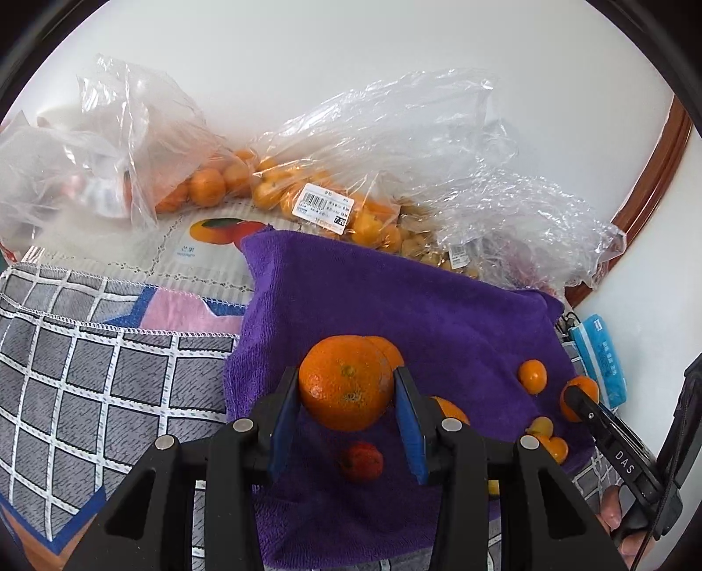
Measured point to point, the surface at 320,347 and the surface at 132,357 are 12.6 centimetres apart.
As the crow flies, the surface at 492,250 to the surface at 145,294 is 33.8 centimetres.
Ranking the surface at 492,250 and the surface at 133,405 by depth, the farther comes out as the surface at 492,250.
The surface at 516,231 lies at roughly 25.5 centimetres from the camera.
